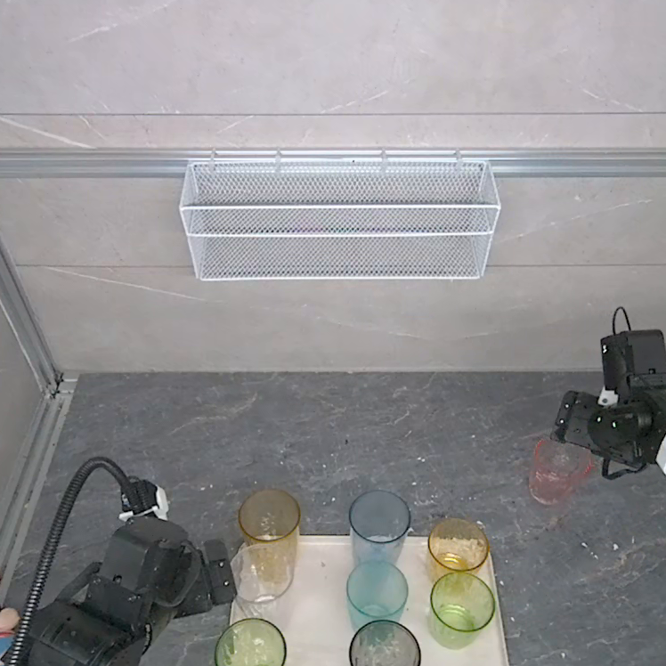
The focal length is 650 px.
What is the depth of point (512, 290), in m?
1.12
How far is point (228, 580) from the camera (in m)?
0.69
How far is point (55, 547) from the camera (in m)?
0.50
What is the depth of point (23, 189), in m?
0.98
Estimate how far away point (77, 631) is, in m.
0.51
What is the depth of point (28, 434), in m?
1.21
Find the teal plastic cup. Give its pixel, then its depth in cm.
(375, 589), 91.7 cm
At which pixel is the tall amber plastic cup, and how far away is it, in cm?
(263, 511), 87.4 cm
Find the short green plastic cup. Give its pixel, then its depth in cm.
(459, 603), 91.9 cm
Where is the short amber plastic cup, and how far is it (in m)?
(456, 547), 0.971 m
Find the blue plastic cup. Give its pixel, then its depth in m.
(381, 516), 0.903 m
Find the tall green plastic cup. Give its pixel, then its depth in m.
(250, 664), 0.851 m
